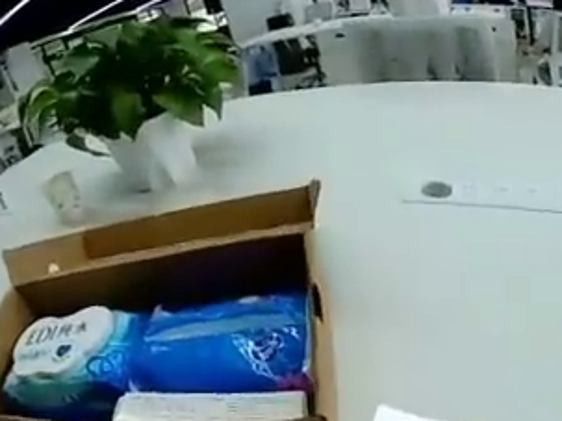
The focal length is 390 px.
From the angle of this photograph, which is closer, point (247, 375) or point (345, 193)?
point (247, 375)

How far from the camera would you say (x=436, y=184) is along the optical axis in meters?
0.485

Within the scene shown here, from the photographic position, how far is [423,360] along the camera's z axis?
0.266 m

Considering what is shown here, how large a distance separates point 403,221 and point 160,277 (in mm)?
270

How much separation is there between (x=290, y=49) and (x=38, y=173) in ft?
12.372

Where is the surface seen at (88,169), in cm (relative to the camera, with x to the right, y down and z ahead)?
(-50.3, -12.0, 94.5)

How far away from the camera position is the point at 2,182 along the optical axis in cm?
122.8

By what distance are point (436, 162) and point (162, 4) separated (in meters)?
6.179

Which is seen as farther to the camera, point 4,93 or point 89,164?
point 4,93

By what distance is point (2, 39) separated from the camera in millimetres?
4758

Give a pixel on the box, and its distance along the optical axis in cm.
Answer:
(169, 342), 25.1 cm

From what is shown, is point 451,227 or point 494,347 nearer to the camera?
point 494,347

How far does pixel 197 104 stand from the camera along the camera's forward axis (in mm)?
621

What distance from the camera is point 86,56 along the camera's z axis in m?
0.485

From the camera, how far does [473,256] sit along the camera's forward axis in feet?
1.153

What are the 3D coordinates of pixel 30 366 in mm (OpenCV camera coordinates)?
(-200, 124, 251)

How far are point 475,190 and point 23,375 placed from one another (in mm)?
526

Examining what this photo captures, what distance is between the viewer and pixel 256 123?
88.9cm
